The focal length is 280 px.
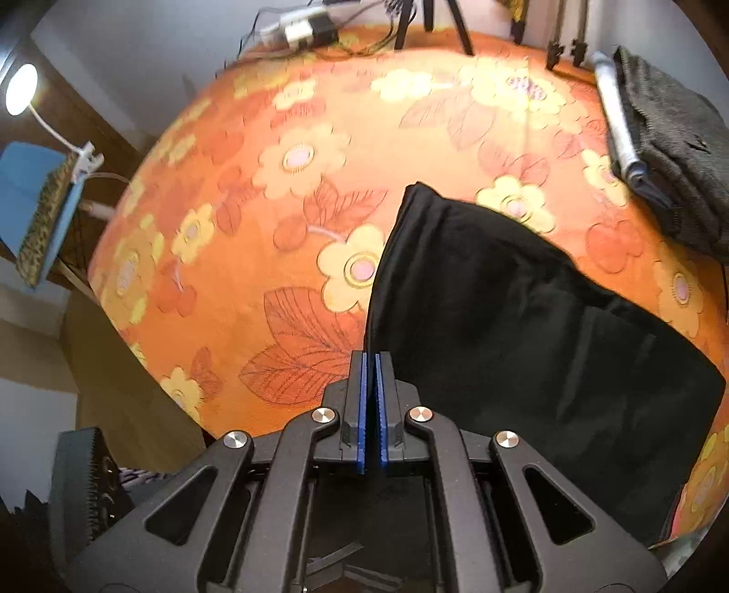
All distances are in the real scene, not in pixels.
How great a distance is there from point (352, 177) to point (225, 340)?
18.0cm

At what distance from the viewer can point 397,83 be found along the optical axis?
0.904ft

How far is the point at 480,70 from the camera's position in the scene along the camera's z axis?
0.263 m

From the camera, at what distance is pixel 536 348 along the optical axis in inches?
6.24

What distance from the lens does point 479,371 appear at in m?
0.162

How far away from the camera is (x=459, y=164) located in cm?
22.3

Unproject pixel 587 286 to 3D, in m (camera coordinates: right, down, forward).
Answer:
(0.162, -0.001, 0.159)

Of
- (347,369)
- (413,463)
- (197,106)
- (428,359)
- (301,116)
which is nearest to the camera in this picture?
(413,463)

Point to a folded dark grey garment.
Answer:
(674,151)

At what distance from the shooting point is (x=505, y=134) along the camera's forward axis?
0.224 m

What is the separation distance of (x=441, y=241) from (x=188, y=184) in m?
0.331

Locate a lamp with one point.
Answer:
[20,89]

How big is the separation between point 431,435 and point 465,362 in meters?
0.104

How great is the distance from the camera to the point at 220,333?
0.216 meters

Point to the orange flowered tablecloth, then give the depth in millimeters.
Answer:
(318, 182), 246 millimeters

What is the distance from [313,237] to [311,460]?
0.188m

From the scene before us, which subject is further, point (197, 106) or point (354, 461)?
point (197, 106)

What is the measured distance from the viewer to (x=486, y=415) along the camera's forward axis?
154 mm

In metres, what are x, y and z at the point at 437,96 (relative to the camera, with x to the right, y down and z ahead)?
(0.080, -0.215, 0.256)
